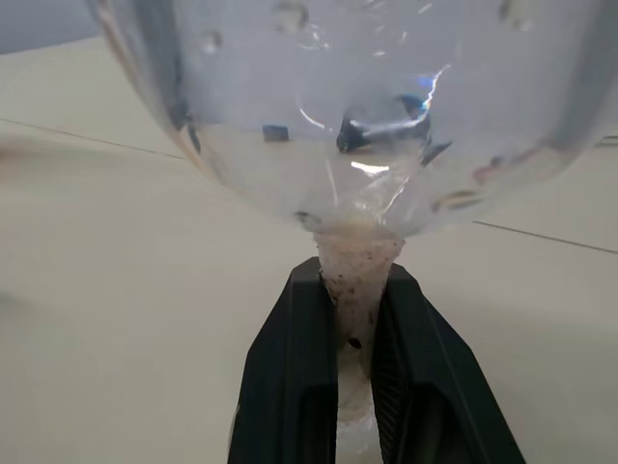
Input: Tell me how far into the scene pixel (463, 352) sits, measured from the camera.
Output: ~6.6 cm
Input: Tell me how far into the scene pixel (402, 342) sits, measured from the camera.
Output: ~6.5 cm
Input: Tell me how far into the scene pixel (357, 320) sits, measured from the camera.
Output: ~7.4 cm
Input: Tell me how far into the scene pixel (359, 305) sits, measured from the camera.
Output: ~7.3 cm
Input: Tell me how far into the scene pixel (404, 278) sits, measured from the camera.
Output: ~7.8 cm
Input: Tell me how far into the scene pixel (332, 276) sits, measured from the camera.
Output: ~7.1 cm
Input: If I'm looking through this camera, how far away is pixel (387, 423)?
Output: ~6.9 cm
